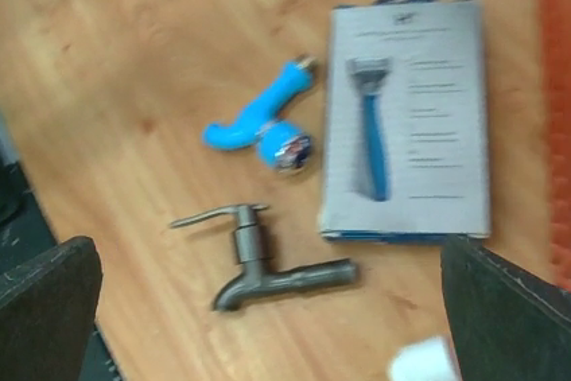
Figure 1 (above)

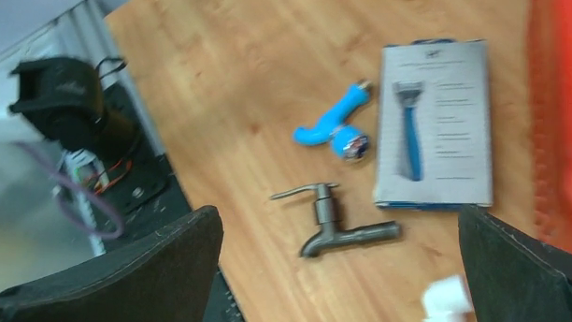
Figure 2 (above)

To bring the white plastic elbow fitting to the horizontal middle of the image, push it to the left.
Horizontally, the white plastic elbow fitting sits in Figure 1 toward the right.
